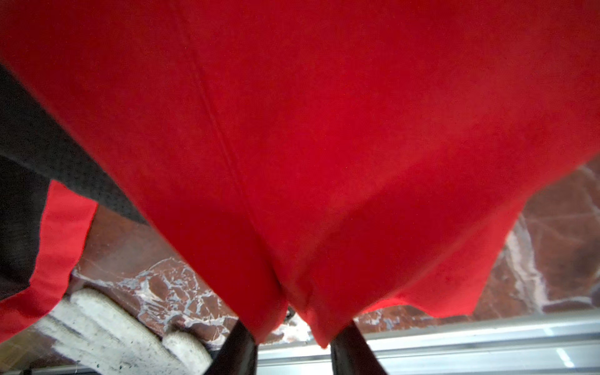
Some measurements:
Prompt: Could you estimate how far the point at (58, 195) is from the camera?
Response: Roughly 102 mm.

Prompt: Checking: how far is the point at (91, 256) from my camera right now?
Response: Roughly 127 mm.

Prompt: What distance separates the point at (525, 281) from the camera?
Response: Roughly 87 mm.

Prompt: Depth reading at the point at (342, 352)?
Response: Roughly 70 mm.

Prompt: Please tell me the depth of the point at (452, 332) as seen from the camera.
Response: Roughly 109 mm.

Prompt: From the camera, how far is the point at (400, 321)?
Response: Roughly 111 mm.

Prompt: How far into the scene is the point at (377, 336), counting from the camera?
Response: Roughly 120 mm.

